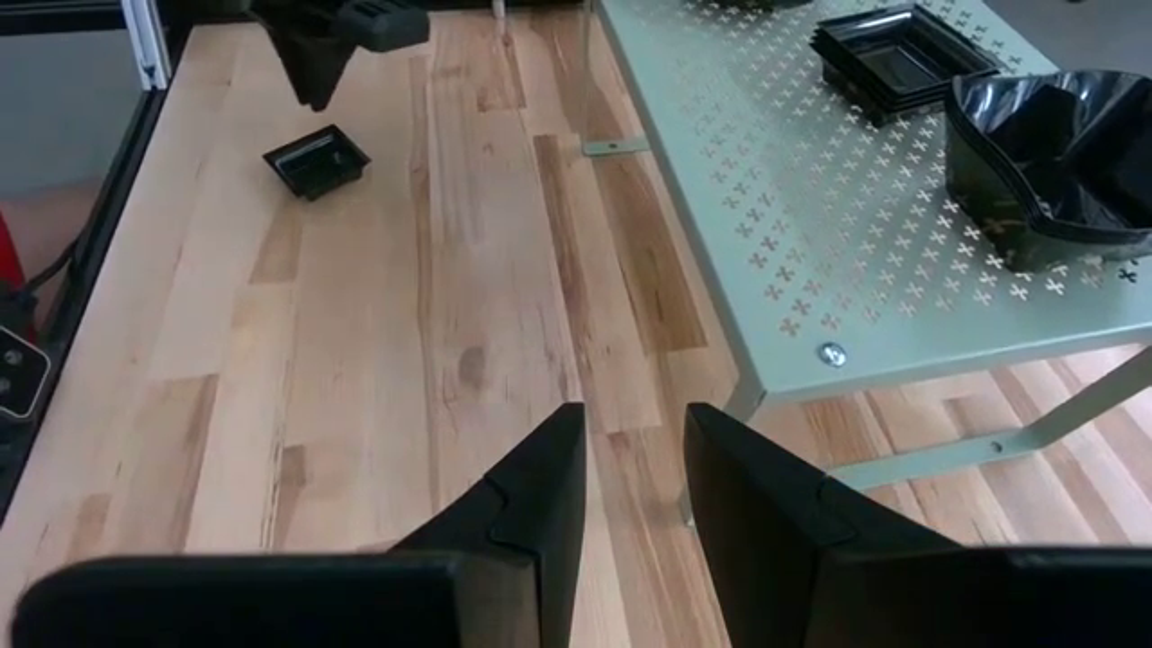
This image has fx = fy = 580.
width of the black plate at (317, 162): 0.06 metres
camera-to-black plate at (317, 162) distance: 0.45 metres
